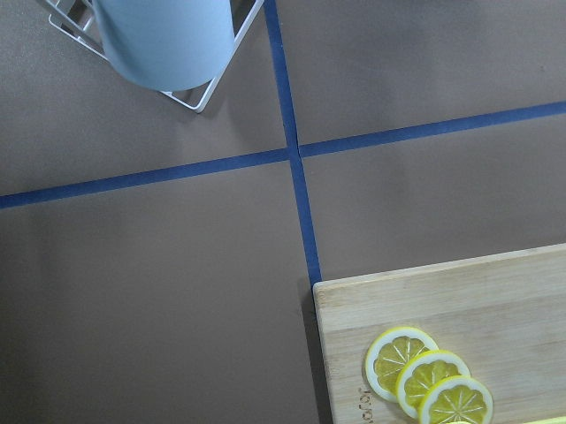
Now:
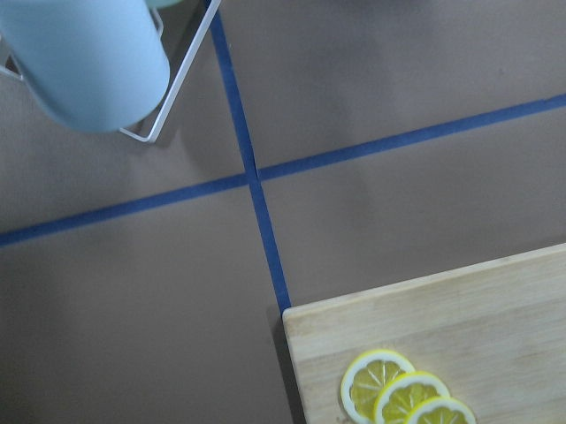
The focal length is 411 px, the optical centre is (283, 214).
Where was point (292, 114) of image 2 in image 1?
[337, 94]
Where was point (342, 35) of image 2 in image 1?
[391, 21]
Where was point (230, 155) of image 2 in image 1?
[274, 129]
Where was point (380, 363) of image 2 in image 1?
[406, 339]
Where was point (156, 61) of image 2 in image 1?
[228, 25]
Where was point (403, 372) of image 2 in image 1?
[427, 349]
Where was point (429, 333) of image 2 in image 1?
[454, 315]
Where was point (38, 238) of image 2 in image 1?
[81, 196]
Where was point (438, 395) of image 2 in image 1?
[459, 374]
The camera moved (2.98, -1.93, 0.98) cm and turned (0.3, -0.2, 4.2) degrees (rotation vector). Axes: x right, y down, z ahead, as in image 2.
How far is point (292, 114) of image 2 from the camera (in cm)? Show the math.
Same point in image 1: (337, 94)
Lens distortion: small
Corrected for the turn = (337, 94) rotated by (-0.3, 0.2, -4.2) degrees = (330, 93)
Shift in x = 330 − 292 = 38 px
Pixels from centre = 330 − 283 = 47 px
Depth = (focal length × move right − pixels from centre × move ahead) ÷ shift = (411 × 2.98 − 47 × 0.98) ÷ 38 = (1224.78 − 46.06) ÷ 38 = 1178.72 ÷ 38 = 31.0 cm
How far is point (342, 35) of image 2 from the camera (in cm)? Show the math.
Same point in image 1: (391, 21)
Lens distortion: small
Corrected for the turn = (391, 21) rotated by (-0.3, 0.2, -4.2) degrees = (378, 16)
Shift in x = 378 − 342 = 36 px
Pixels from centre = 378 − 283 = 95 px
Depth = (focal length × move right − pixels from centre × move ahead) ÷ shift = (411 × 2.98 − 95 × 0.98) ÷ 36 = (1224.78 − 93.1) ÷ 36 = 1131.68 ÷ 36 = 31.4 cm
